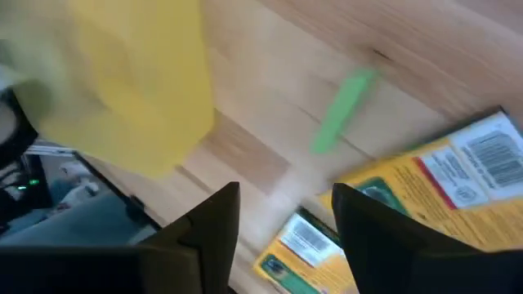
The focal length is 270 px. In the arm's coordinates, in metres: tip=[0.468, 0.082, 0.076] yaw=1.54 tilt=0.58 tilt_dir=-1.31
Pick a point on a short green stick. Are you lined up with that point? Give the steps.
Short green stick: pixel (343, 110)
Going straight down, the gripper lands at: (346, 123)
Offset right in the image: about -0.002 m
Offset up in the image: about 0.008 m
Image right, in the arm's axes = (cos(yaw), sin(yaw)) = (cos(1.54), sin(1.54)) = (0.031, 1.000)
Image up, in the arm's axes = (-sin(yaw), cos(yaw)) = (-1.000, 0.031)
Move = offset right * image right + offset up * image up = -0.002 * (0.031, 1.000) + 0.008 * (-1.000, 0.031) = (-0.008, -0.002) m
New position = tip + move = (0.468, 0.082) + (-0.008, -0.002) = (0.460, 0.080) m
Length of the move = sqrt((-0.008)^2 + (-0.002)^2) = 0.008 m
Lined up (within 0.02 m)? 0.008 < 0.02, so yes
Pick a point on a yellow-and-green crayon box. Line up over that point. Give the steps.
Yellow-and-green crayon box: pixel (441, 188)
Going straight down, the gripper lands at: (346, 123)
Offset right in the image: about 0.061 m
Offset up in the image: about -0.022 m
Image right, in the arm's axes = (cos(yaw), sin(yaw)) = (cos(1.54), sin(1.54)) = (0.031, 1.000)
Image up, in the arm's axes = (-sin(yaw), cos(yaw)) = (-1.000, 0.031)
Move = offset right * image right + offset up * image up = 0.061 * (0.031, 1.000) + (-0.022) * (-1.000, 0.031) = (0.024, 0.060) m
New position = tip + move = (0.468, 0.082) + (0.024, 0.060) = (0.492, 0.142) m
Length of the move = sqrt(0.024^2 + 0.060^2) = 0.065 m
Lined up already (within 0.02 m)? 0.065 >= 0.02, so no
